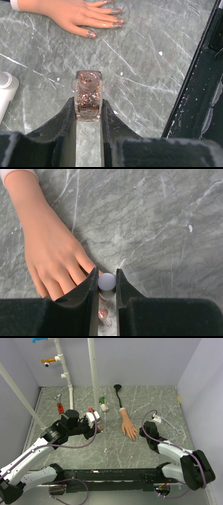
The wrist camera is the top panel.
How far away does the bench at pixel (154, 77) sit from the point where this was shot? 0.405 metres
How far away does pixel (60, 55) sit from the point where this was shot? 0.396 metres
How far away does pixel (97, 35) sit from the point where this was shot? 0.415 metres
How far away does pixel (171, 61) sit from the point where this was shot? 0.417 metres
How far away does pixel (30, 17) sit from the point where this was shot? 0.410 metres
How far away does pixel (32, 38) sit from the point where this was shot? 0.399 metres
